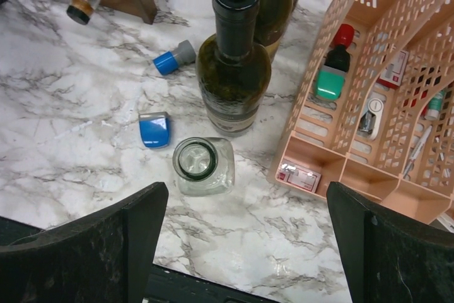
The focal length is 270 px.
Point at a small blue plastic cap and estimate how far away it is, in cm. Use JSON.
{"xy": [166, 63], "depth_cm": 41.9}
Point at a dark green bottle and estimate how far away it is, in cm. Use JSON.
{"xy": [232, 59], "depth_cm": 21.9}
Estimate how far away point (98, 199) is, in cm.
41.0
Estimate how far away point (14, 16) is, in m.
0.428
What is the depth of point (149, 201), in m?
0.124
